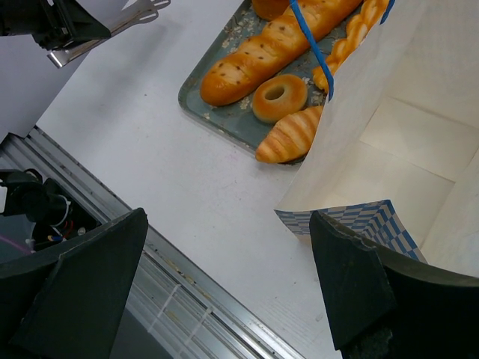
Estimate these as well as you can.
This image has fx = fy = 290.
> Which should be considered closer to the gripper's fingertips, the croissant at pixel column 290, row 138 or the donut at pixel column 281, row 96?
the croissant
> If you use the paper bag at pixel column 397, row 138 as a reference, is the croissant on the left or the right in the photo?
left
> Taking the tray at pixel column 235, row 121 as the fixed target, in which direction, right or left, must the paper bag at pixel column 397, row 138 travel within the frame?
left
